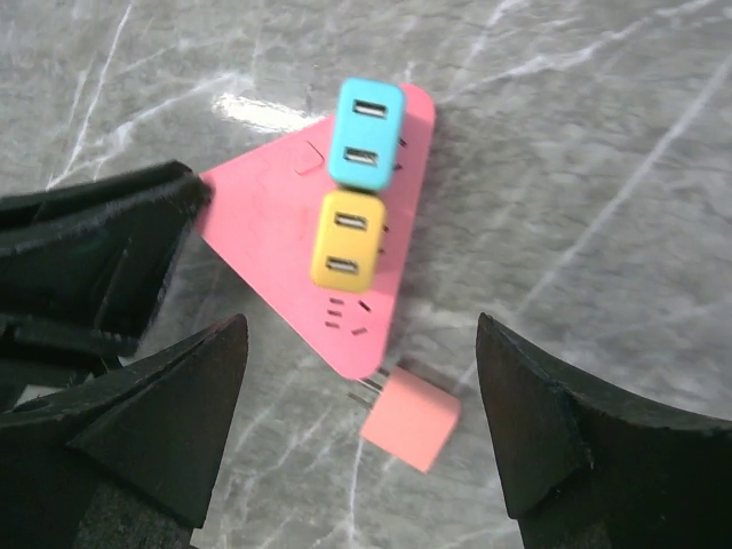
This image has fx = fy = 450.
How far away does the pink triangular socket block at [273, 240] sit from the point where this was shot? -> 224 mm
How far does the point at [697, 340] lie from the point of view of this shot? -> 231 mm
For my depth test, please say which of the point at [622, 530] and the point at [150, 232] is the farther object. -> the point at [150, 232]
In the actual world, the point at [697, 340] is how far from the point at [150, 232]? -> 272 mm
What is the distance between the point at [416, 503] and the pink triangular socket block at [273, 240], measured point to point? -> 181 mm
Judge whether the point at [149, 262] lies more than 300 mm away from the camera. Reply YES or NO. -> NO
